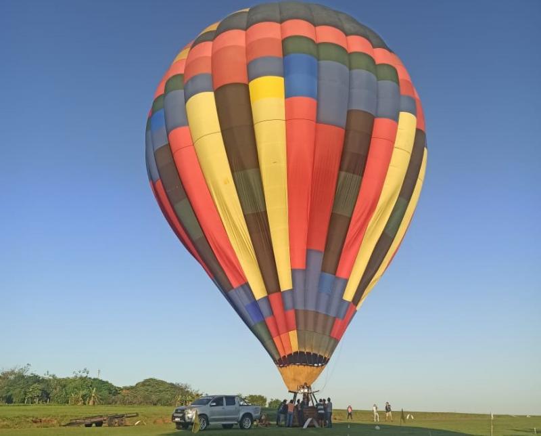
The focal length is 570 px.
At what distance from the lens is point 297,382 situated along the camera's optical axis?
2466 centimetres

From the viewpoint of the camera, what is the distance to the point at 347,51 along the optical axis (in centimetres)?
2956

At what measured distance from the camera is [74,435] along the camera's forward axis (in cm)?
1853

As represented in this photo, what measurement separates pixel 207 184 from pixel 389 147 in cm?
924

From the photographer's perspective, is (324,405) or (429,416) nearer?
(324,405)

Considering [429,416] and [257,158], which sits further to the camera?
[429,416]

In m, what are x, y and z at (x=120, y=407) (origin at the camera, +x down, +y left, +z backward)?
(15.97, 12.61, -48.22)

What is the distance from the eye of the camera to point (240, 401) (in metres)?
24.2

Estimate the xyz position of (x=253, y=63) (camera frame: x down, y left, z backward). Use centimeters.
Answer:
(-748, 84, -2784)

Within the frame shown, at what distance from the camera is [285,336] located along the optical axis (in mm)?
25453

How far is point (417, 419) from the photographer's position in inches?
1558

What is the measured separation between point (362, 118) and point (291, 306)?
9.78 m

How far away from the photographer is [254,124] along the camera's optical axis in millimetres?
27047

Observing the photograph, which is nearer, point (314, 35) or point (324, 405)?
point (324, 405)

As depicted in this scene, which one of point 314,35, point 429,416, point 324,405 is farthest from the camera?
point 429,416

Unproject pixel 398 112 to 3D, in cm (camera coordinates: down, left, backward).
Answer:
(-548, -663, -2964)

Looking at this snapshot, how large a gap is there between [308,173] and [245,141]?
332 centimetres

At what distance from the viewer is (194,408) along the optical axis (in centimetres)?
2239

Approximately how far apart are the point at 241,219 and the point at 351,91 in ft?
27.5

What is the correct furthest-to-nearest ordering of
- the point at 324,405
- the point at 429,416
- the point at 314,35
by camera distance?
the point at 429,416 > the point at 314,35 > the point at 324,405

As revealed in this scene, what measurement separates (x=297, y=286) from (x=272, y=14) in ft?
47.1

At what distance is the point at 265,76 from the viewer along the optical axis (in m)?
27.4

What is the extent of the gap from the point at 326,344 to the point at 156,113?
15392 mm
